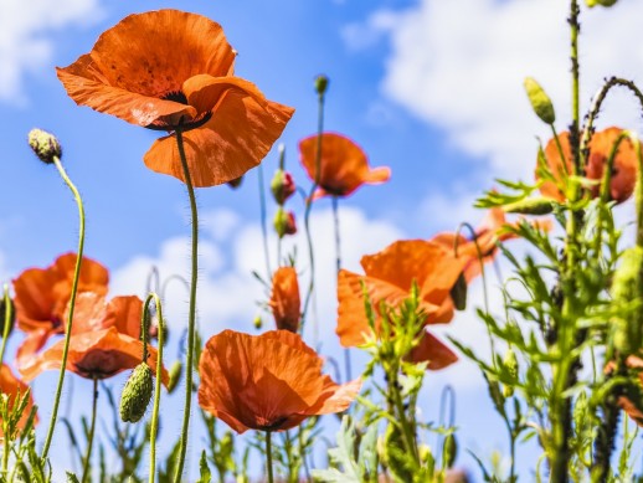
the orange poppy flower near (178, 94) how wide
(in cm) Answer in JSON.
=> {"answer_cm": 7.0}
distance camera the orange poppy flower near (178, 94)
(in cm) Answer in JSON.
=> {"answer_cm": 51.9}
